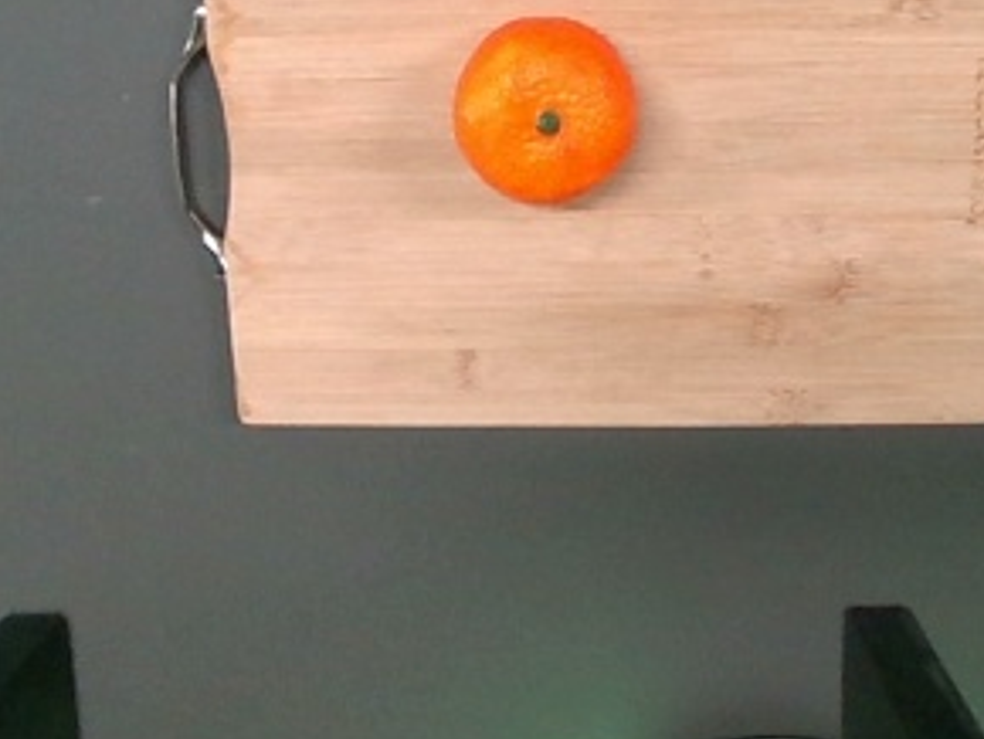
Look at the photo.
The estimated width of the orange at pixel (547,89) is 6.5 cm.
From where the picture was taken, the orange at pixel (547,89) is about 46.4 cm away.
